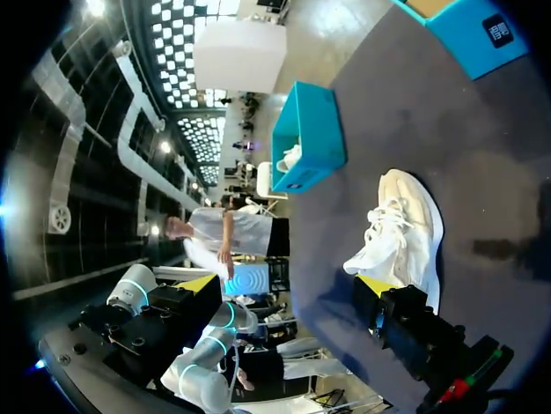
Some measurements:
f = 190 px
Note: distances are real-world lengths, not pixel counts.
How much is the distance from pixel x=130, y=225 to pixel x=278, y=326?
5.29 metres.
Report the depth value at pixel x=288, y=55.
3.78 metres.
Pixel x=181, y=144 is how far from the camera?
6.84 metres.
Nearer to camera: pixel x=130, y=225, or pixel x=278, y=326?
Pixel x=278, y=326.
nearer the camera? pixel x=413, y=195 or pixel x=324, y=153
Pixel x=413, y=195.
